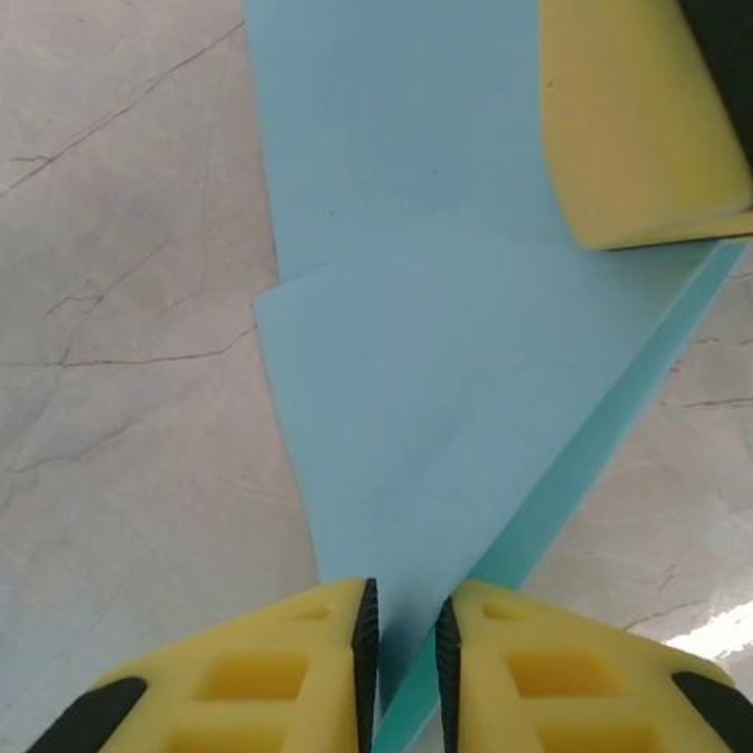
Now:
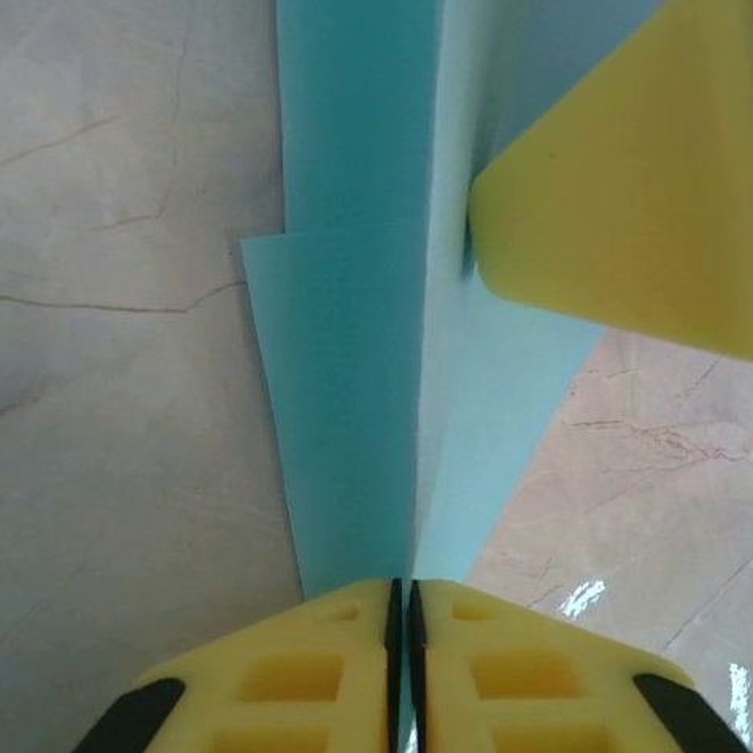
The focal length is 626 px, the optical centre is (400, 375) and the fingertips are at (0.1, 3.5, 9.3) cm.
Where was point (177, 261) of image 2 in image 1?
[214, 319]
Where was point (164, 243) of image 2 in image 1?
[205, 309]
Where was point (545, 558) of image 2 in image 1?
[664, 565]
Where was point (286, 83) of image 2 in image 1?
[267, 174]
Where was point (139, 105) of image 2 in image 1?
[179, 227]
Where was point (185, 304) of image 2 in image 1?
[223, 347]
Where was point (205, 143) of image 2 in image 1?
[226, 236]
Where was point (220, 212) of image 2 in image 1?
[241, 278]
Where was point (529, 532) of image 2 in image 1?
[632, 532]
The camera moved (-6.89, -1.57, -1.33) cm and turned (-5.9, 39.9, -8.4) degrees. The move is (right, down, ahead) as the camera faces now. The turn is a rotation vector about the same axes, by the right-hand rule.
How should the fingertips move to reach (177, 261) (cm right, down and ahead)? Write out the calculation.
Same point in image 1: (214, 319)
Lens distortion: small
Without the rotation = (214, 319) rotated by (5.9, -39.9, 8.4) degrees = (-528, 87)
Parallax in x = -528 - 177 = -705 px
Pixels from centre = -528 - 400 = -928 px
Depth = (focal length · move right - pixels from centre · move ahead) / parallax = (626 · (-6.89) - (-928) · (-1.33)) / (-705) = (-4313.14 - 1234.24) / (-705) = -5547.38 / (-705) = 7.9 cm
Right of the camera = (x - centre x) · depth / focal length = (177 - 400) · 7.9 / 626 = -2.8 cm
Down from the camera = (y - centre y) · depth / focal length = (261 - 375) · 7.9 / 626 = -1.4 cm
From the fingertips = (right, down, depth) - fingertips = (-2.8, -1.4, 7.9) - (0.1, 3.5, 9.3) = (-2.9, -4.9, -1.4) cm
If I closed now, would that point be between the fingertips? no
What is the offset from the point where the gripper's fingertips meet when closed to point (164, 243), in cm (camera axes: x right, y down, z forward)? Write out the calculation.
Same point in image 1: (205, 309)
Lens distortion: small
Without the rotation = (205, 309) rotated by (5.9, -39.9, 8.4) degrees = (-554, 62)
Parallax in x = -554 - 164 = -718 px
Pixels from centre = -554 - 400 = -954 px
Depth = (focal length · move right - pixels from centre · move ahead) / parallax = (626 · (-6.89) - (-954) · (-1.33)) / (-718) = (-4313.14 - 1268.82) / (-718) = -5581.96 / (-718) = 7.8 cm
Right of the camera = (x - centre x) · depth / focal length = (164 - 400) · 7.8 / 626 = -2.9 cm
Down from the camera = (y - centre y) · depth / focal length = (243 - 375) · 7.8 / 626 = -1.6 cm
From the fingertips = (right, down, depth) - fingertips = (-2.9, -1.6, 7.8) - (0.1, 3.5, 9.3) = (-3.0, -5.1, -1.5) cm
If I closed now, would that point be between the fingertips? no
